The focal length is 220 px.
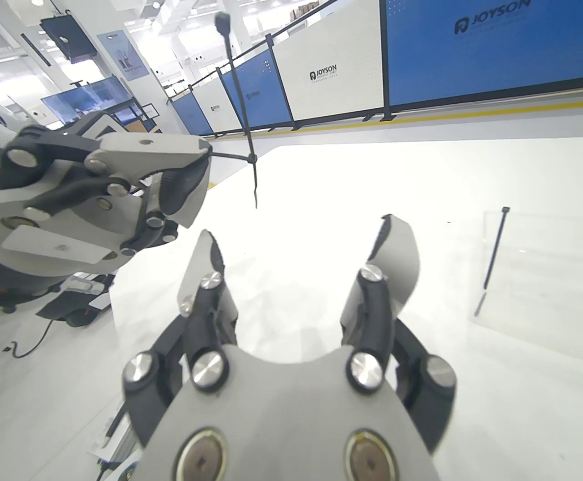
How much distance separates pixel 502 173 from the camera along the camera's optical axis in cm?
27.1

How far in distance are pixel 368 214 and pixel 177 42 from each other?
6.266m

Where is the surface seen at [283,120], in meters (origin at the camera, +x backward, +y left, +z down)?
(-3.106, 0.181, -1.678)

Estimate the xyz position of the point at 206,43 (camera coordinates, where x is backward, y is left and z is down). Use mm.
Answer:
(-4478, 1994, -4135)

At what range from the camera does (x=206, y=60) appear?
457.9cm

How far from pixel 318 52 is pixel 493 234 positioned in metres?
2.765

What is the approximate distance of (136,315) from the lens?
0.952 ft

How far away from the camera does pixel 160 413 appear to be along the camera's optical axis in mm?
58

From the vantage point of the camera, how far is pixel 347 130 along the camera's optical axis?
7.581 feet

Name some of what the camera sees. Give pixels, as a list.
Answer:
- clear sheet (538,282)

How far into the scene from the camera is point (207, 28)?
4376 mm

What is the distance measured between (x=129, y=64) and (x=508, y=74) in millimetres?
5453

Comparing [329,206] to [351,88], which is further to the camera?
[351,88]

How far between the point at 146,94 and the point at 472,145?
18.006 ft

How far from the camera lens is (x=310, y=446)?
1.80 inches

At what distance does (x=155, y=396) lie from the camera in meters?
0.061

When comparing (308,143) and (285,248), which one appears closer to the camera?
(285,248)

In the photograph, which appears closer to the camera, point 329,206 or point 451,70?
point 329,206
